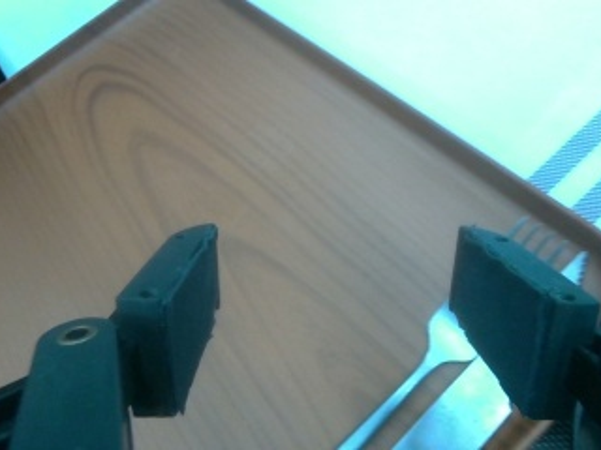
Identify whichever of the wooden tray @ [211, 160] and the spot at pixel [494, 269] lies farther from the camera.
the wooden tray @ [211, 160]
dist the spot at pixel [506, 389] to the fork @ [444, 338], in millimeters? A rough figure will do.
91 mm
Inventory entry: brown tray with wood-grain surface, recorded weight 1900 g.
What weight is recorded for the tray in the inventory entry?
The recorded weight of the tray is 1900 g.
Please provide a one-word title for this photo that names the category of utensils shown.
Cutlery
How far does the camera sit from the fork @ [444, 338], in millimeters? A rough figure will do.
168 mm
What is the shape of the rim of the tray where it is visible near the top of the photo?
The visible rim is straight and slightly raised.
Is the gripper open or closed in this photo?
The gripper is open.
